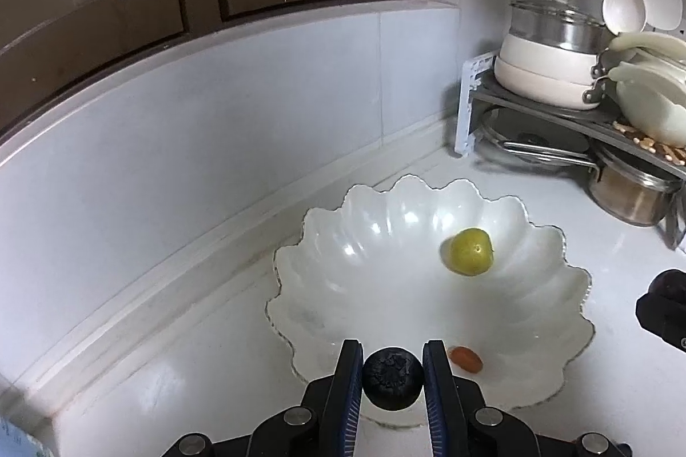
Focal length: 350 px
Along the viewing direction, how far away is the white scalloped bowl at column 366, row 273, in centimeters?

36.4 cm

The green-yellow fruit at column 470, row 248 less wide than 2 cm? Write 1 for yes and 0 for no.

0

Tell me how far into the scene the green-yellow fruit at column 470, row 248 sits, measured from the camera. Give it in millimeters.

343 mm

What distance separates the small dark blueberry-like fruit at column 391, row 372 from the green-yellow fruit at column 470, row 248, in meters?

0.255 m

